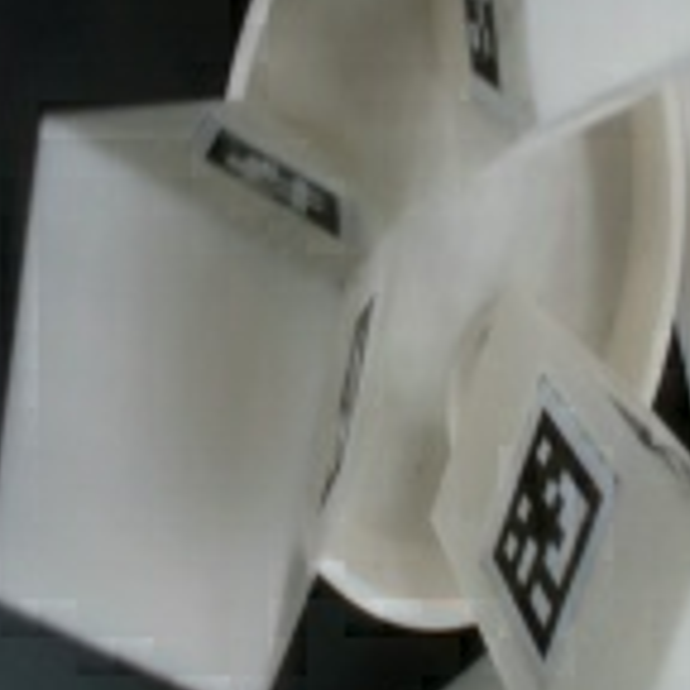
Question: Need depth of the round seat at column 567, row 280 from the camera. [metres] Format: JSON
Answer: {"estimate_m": 0.182}

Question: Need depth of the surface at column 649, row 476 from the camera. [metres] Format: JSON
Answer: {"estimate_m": 0.116}

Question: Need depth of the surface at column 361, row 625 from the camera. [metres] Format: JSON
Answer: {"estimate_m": 0.206}

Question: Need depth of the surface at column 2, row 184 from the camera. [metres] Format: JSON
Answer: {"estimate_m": 0.181}

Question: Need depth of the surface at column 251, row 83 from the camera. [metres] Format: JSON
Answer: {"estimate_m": 0.156}

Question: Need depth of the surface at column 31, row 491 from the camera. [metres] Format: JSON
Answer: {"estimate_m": 0.092}

